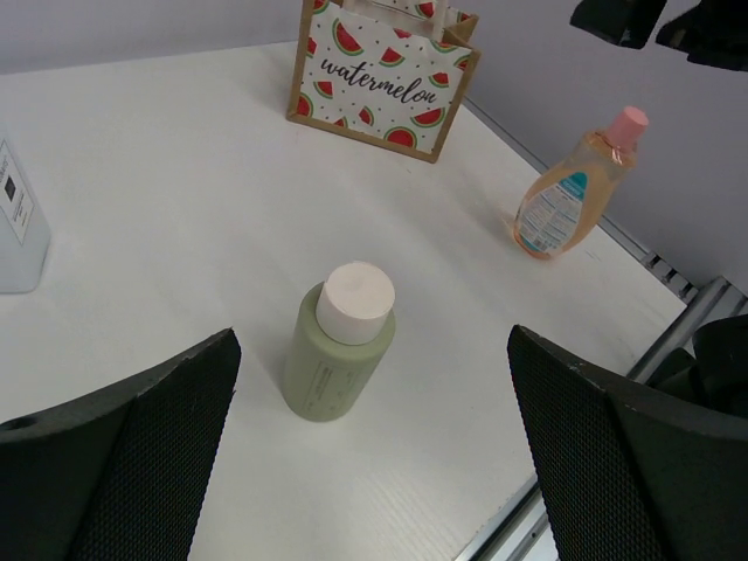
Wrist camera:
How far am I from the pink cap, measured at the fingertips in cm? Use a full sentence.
The gap from the gripper tips to the pink cap is around 40.5 centimetres.

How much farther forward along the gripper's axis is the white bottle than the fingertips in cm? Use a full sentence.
Depth-wise, along the approach, the white bottle lies in front of the fingers by 18.1 centimetres.

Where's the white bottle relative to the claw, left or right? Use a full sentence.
To center on the white bottle, the arm must translate left.

